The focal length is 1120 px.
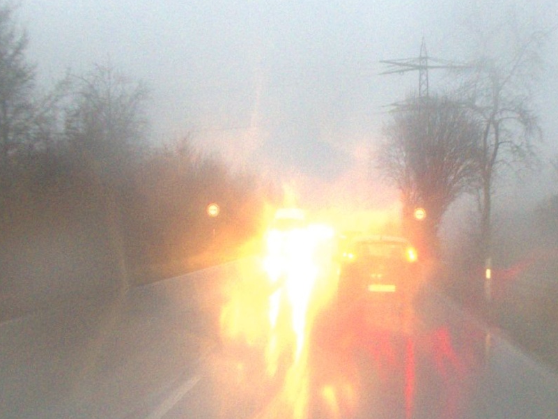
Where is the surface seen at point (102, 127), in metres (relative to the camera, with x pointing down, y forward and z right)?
(-3.06, 44.81, -6.83)

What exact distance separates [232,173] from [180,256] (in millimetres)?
4792

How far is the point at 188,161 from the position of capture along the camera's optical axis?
57812mm

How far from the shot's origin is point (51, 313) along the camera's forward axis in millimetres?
20867

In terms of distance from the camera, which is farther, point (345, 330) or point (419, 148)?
point (419, 148)

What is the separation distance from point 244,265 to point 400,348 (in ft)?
124

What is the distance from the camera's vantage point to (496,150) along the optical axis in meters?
44.0

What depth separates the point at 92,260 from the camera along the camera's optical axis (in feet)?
82.4

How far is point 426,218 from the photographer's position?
56.9 metres

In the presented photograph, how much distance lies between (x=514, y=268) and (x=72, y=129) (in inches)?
974

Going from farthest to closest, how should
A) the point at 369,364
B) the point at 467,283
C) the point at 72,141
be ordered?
1. the point at 72,141
2. the point at 467,283
3. the point at 369,364

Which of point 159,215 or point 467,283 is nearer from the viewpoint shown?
point 467,283

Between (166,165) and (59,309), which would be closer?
(59,309)

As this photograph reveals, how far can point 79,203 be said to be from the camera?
4518 cm

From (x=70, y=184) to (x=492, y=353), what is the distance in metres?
24.1

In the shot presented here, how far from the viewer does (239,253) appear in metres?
57.8

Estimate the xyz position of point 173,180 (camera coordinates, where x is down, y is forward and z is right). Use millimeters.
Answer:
(-1385, 57647, -5277)

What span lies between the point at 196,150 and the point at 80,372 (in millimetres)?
45677

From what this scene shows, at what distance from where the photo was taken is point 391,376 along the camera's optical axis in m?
20.2

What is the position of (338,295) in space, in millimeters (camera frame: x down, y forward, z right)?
(1475, 20236, 1085)

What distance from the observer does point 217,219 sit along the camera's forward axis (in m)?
57.8

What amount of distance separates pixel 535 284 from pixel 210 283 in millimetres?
34654

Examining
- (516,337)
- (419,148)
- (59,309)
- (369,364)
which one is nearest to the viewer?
(516,337)
